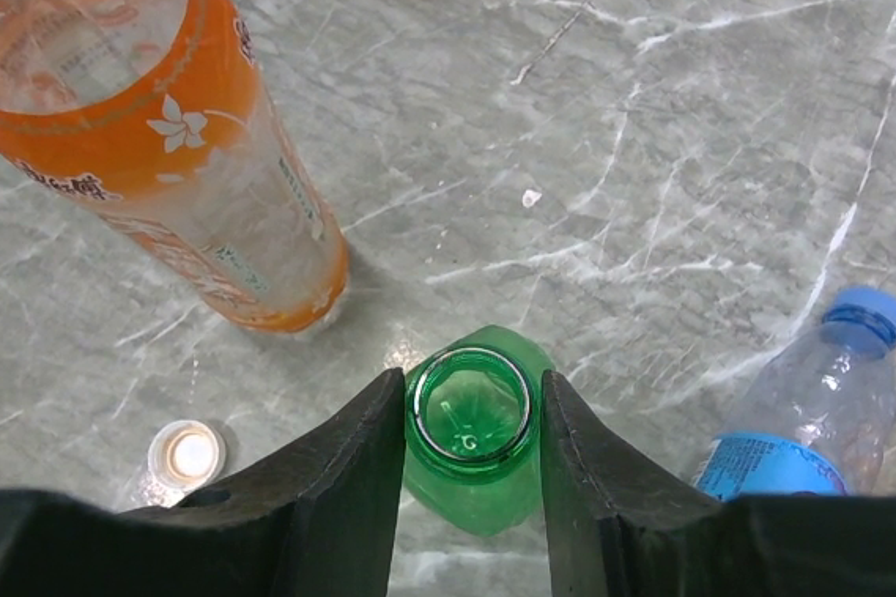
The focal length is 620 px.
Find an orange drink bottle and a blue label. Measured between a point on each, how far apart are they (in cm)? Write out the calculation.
Orange drink bottle: pixel (123, 96), depth ≈ 12.7 cm
Blue label: pixel (750, 463), depth ≈ 23.4 cm
Offset in the image plane ≈ 20.2 cm
Depth offset = 23.4 - 12.7 = 10.7 cm
Distance = √(offset in the image plane² + depth offset²) = √(20.2² + 10.7²) = 22.9 cm
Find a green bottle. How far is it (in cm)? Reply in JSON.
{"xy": [473, 399], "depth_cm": 14.3}
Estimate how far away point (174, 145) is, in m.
0.14
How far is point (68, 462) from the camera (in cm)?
27.8
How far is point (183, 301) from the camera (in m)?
0.30
